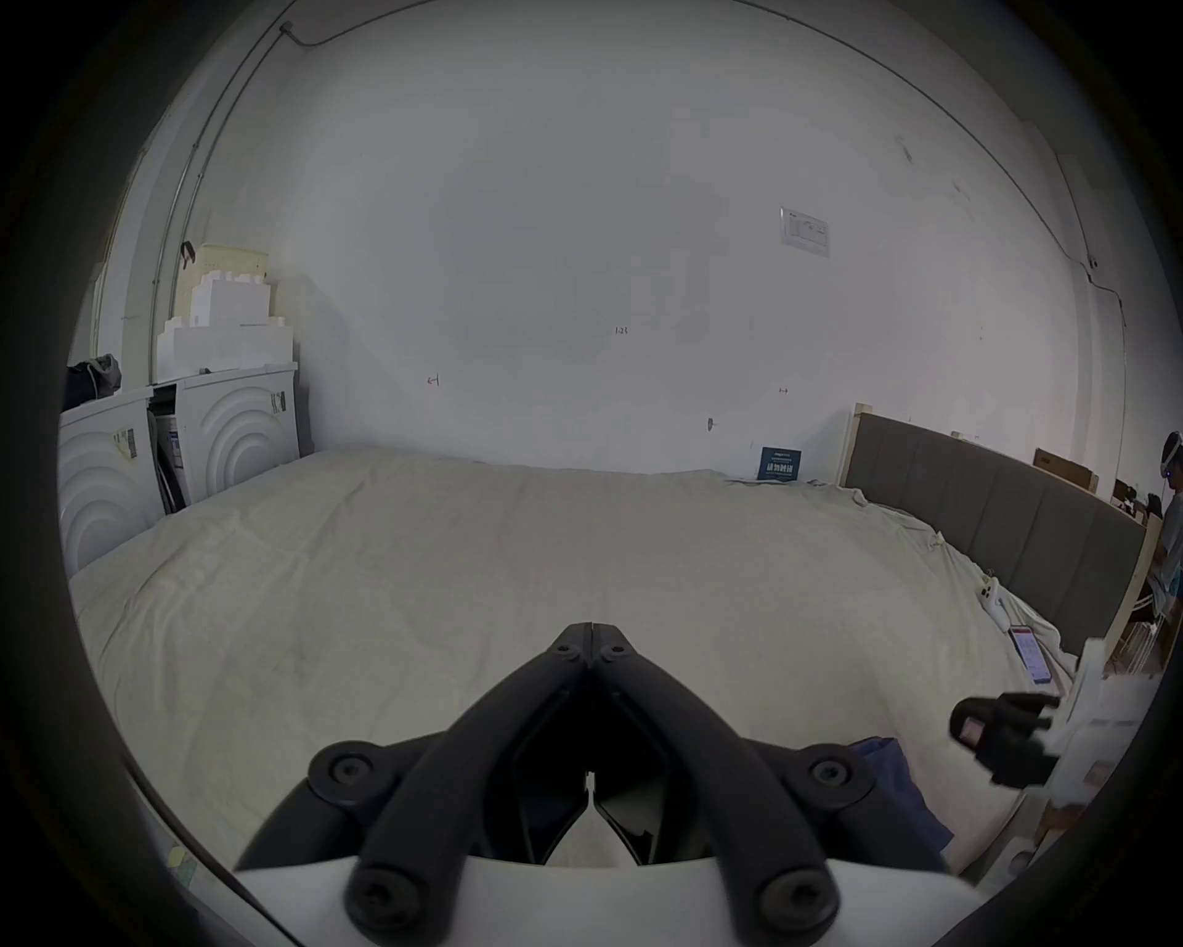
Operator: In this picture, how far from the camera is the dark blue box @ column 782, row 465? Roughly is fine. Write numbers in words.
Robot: one hundred twenty centimetres
